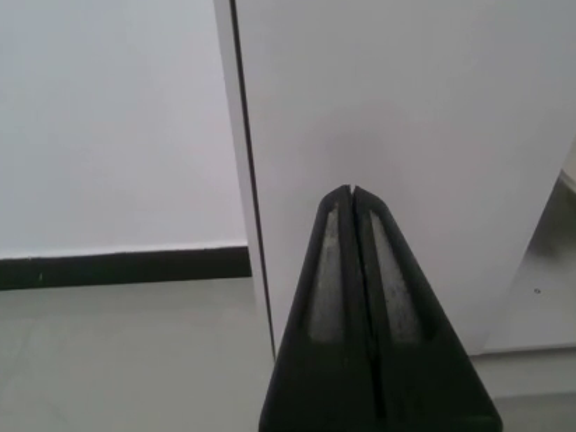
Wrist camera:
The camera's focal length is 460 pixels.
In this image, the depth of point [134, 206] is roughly 25 in.
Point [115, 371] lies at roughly 24 in from the camera.
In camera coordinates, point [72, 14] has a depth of 18 in.
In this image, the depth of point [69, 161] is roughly 23 in.
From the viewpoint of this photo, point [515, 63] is 10 in away.
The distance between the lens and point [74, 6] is 18 in.
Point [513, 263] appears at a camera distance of 14 in.
